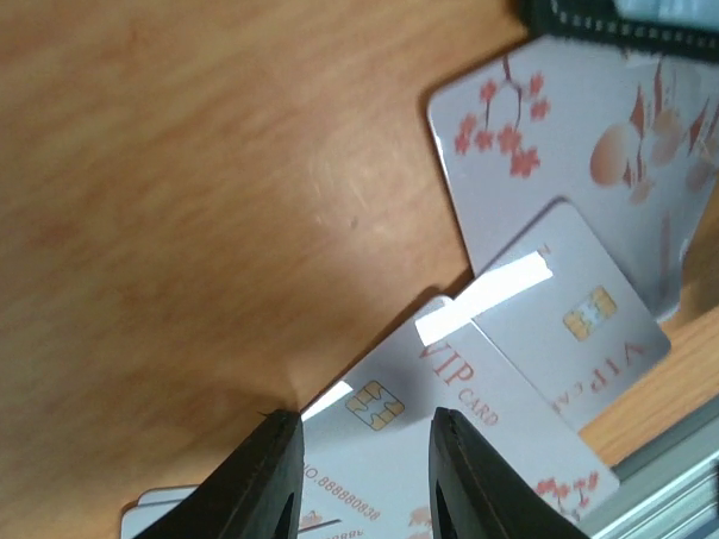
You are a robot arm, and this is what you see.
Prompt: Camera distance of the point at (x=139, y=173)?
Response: 6.5 cm

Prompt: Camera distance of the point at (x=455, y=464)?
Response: 7.5 cm

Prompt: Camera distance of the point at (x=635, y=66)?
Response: 8.4 cm

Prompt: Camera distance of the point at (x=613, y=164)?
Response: 9.3 cm

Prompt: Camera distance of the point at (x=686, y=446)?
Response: 18.3 cm

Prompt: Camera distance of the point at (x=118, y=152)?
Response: 6.3 cm

